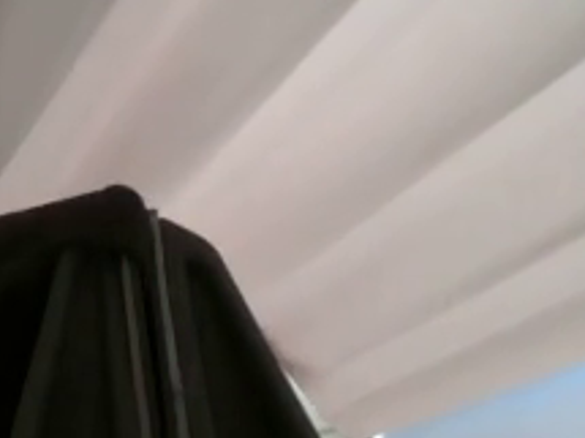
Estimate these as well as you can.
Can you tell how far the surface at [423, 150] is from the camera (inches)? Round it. 33
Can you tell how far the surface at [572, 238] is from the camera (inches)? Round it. 38
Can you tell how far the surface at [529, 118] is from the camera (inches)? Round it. 31
